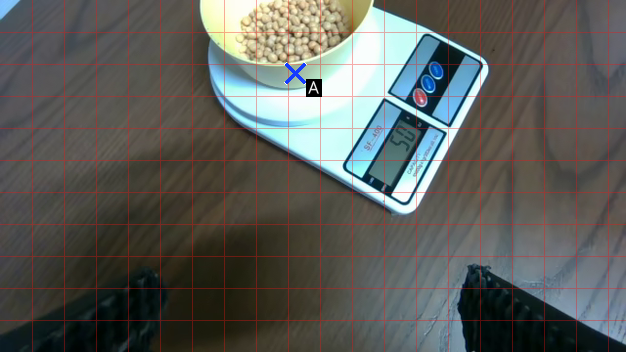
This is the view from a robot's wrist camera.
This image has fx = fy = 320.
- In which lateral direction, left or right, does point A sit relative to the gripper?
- left
